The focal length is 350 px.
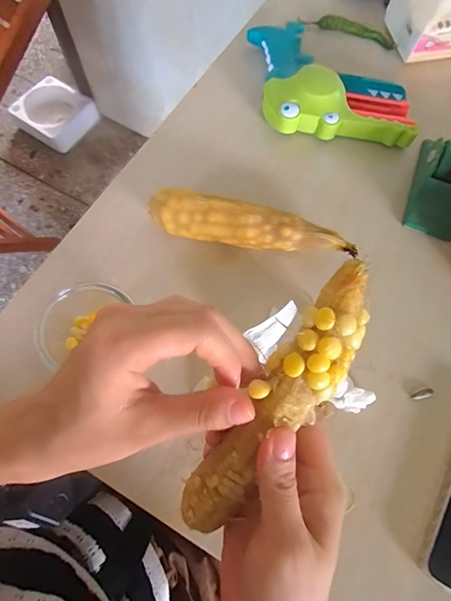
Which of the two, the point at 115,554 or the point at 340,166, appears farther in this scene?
the point at 340,166

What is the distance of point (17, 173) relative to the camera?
3.813 ft

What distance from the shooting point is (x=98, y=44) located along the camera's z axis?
1041 mm

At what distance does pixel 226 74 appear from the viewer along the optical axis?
438 mm

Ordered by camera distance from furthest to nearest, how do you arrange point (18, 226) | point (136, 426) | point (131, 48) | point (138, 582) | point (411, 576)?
point (18, 226) > point (131, 48) > point (138, 582) > point (411, 576) > point (136, 426)

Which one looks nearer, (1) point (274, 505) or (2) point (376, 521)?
(1) point (274, 505)

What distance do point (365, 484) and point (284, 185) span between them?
300 mm

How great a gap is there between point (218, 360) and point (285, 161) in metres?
0.310

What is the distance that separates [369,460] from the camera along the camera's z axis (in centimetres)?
30.3

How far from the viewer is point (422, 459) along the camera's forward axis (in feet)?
0.984

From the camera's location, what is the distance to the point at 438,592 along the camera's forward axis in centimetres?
26.5

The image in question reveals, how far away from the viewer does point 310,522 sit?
0.176m

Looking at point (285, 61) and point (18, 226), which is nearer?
point (285, 61)

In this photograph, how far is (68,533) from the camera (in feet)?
1.129

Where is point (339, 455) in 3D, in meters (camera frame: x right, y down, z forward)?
(0.099, 0.134, 0.305)

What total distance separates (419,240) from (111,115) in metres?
1.224

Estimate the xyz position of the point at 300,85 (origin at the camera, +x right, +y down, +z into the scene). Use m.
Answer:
(0.082, -0.237, 0.389)

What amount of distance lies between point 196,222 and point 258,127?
6.85 inches

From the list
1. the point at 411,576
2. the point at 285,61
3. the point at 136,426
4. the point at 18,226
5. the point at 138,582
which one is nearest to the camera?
the point at 136,426

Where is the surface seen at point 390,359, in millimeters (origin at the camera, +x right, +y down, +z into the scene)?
(157, 56, 335)

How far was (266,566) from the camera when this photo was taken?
0.162 m

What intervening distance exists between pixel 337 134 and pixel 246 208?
17.4 cm

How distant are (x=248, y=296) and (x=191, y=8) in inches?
31.48
